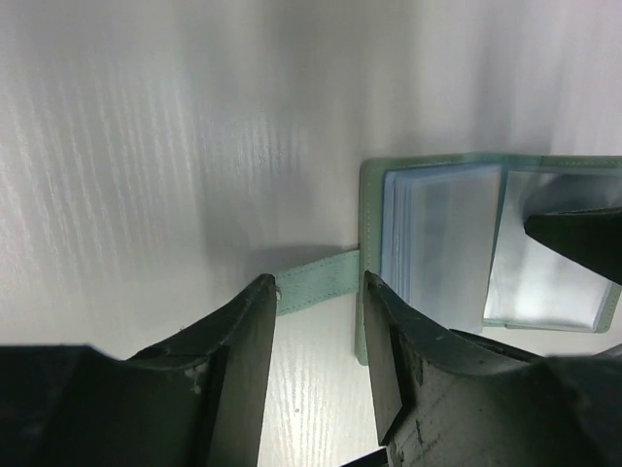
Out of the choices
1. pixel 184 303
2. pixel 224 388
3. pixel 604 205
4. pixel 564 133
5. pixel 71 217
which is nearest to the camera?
pixel 224 388

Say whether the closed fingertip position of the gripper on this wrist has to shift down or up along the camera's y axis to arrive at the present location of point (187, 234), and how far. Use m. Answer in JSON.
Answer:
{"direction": "up", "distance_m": 0.019}

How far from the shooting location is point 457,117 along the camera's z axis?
182 mm

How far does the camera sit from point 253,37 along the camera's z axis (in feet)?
0.438

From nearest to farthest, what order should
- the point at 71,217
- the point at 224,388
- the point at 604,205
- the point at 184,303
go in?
the point at 224,388
the point at 71,217
the point at 184,303
the point at 604,205

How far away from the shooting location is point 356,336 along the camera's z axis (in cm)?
19.3

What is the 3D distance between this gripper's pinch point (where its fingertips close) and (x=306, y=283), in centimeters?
2.3

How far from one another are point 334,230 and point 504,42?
4.89 inches

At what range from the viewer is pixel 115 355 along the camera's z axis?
144 millimetres

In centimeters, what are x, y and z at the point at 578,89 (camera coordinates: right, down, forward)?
(15.0, -8.2, 21.5)

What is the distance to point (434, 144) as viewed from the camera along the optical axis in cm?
18.1

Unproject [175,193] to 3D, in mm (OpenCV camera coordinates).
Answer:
(-51, -15, 137)

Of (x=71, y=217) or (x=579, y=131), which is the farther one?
(x=579, y=131)

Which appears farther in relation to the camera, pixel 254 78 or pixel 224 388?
pixel 254 78

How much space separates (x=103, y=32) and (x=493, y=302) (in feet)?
0.740

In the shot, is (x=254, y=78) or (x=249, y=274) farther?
(x=249, y=274)

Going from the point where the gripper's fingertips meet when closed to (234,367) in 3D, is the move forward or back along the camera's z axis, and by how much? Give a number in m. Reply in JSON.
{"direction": "back", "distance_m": 0.072}

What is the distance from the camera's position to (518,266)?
0.213 metres

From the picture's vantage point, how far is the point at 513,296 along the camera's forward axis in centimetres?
22.2

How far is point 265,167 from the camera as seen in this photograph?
149mm

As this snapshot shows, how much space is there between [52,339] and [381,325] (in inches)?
4.56

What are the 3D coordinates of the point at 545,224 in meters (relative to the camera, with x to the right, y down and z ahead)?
(0.116, -0.005, 0.190)

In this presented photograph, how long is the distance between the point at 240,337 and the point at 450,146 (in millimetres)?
145

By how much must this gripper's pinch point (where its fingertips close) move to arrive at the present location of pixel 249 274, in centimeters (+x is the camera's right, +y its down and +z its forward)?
(-2.9, -0.2, 0.9)

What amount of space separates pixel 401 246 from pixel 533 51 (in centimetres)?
12.3

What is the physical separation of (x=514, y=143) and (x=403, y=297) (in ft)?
0.342

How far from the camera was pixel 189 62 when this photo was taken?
0.127 meters
